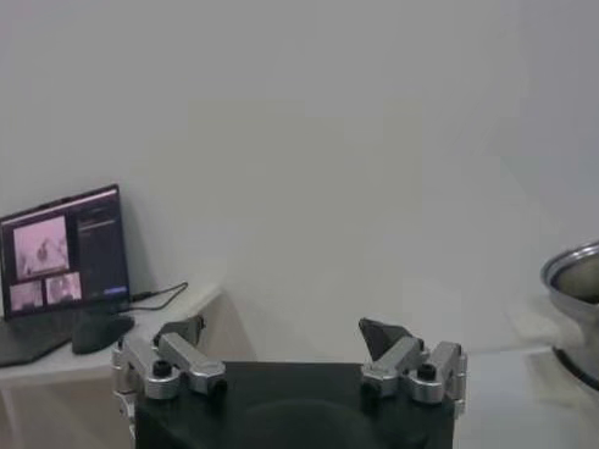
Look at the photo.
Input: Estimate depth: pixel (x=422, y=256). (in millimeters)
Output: Close to 733 millimeters.
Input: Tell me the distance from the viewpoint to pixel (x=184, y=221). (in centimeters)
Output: The camera is 82.9 centimeters from pixel (x=184, y=221).
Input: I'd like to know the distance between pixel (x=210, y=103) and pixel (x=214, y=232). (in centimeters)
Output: I get 25.9 centimeters.
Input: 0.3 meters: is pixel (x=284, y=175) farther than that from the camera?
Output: Yes.
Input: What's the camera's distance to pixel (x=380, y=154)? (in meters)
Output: 0.729 meters or so.
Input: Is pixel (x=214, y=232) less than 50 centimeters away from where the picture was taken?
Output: No.
